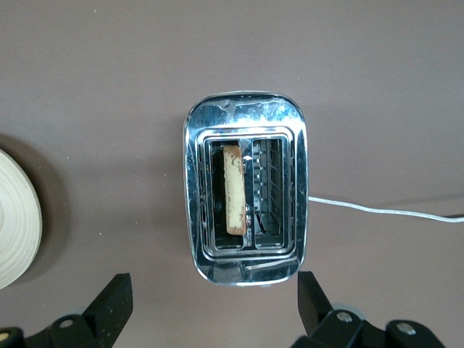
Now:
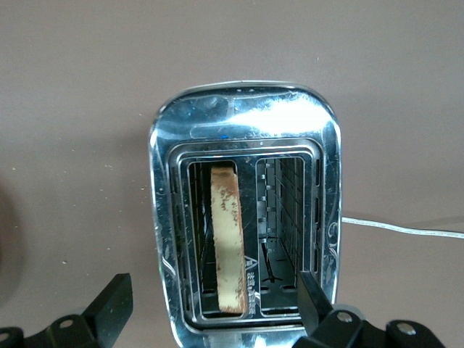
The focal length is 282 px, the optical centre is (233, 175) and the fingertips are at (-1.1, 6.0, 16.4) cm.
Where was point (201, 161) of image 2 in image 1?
[217, 140]
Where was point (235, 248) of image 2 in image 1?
[239, 187]
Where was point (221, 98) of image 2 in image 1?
[231, 101]
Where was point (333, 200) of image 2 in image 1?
[302, 166]
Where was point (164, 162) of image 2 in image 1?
[194, 140]
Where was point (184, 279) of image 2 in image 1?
[203, 222]
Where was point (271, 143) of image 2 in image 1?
[262, 129]
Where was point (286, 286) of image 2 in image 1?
[273, 234]
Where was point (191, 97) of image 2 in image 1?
[212, 100]
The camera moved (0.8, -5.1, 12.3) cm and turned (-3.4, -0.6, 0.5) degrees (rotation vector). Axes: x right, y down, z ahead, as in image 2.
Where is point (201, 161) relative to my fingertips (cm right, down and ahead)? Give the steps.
Match in image 1: (217, 140)
Lens distortion: small
Corrected for the turn = (217, 140) rotated by (3.4, 0.6, -0.5) degrees = (219, 123)
Shift in y = 123 - 161 = -38 px
Pixels from centre = 123 - 175 = -52 px
Depth = (focal length · move down - pixels from centre · move ahead) / shift = (282 · (-5.1) - (-52) · 12.3) / (-38) = (-1438.2 - (-639.6)) / (-38) = -798.6 / (-38) = 21.0 cm
Right of the camera = (x - centre x) · depth / focal length = (201 - 233) · 21.0 / 282 = -2.4 cm
Down from the camera = (y - centre y) · depth / focal length = (161 - 175) · 21.0 / 282 = -1.0 cm
Offset = (right, down, depth) - fingertips = (-2.4, -1.0, 21.0) - (-1.1, 6.0, 16.4) = (-1.3, -7.0, 4.6) cm
Between the fingers? no
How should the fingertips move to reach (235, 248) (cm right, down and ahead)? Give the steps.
Match in image 1: (239, 187)
Lens distortion: small
Corrected for the turn = (239, 187) rotated by (3.4, 0.6, -0.5) degrees = (242, 170)
Shift in y = 170 - 248 = -78 px
Pixels from centre = 170 - 175 = -5 px
Depth = (focal length · move down - pixels from centre · move ahead) / shift = (282 · (-5.1) - (-5) · 12.3) / (-78) = (-1438.2 - (-61.5)) / (-78) = -1376.7 / (-78) = 17.7 cm
Right of the camera = (x - centre x) · depth / focal length = (235 - 233) · 17.7 / 282 = 0.1 cm
Down from the camera = (y - centre y) · depth / focal length = (248 - 175) · 17.7 / 282 = 4.6 cm
Offset = (right, down, depth) - fingertips = (0.1, 4.6, 17.7) - (-1.1, 6.0, 16.4) = (1.2, -1.4, 1.3) cm
Between the fingers? maybe
